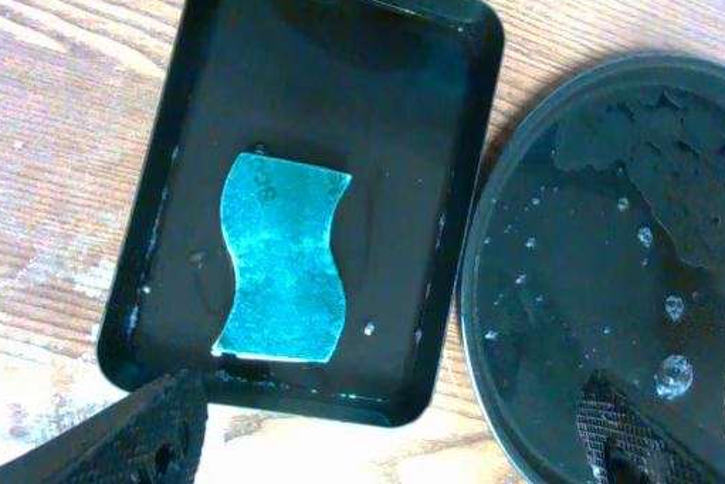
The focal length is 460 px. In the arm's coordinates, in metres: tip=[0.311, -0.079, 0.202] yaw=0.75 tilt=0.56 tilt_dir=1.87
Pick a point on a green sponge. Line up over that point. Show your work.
Green sponge: at (281, 193)
Where the gripper would land: (310, 297)
Error right in the image ≈ -0.018 m
Error up in the image ≈ 0.062 m
Image right, in the arm's axes = (cos(yaw), sin(yaw)) = (cos(0.75), sin(0.75)) = (0.732, 0.682)
Image up, in the arm's axes = (-sin(yaw), cos(yaw)) = (-0.682, 0.732)
Move = error right · image right + error up · image up = -0.018 · (0.732, 0.682) + 0.062 · (-0.682, 0.732) = (-0.055, 0.033) m
Goal = tip + move = (0.311, -0.079) + (-0.055, 0.033) = (0.256, -0.046) m
Length of the move = √((-0.055)² + 0.033²) = 0.064 m
Already lined up (within 0.02 m)? 0.064 ≥ 0.02, so no
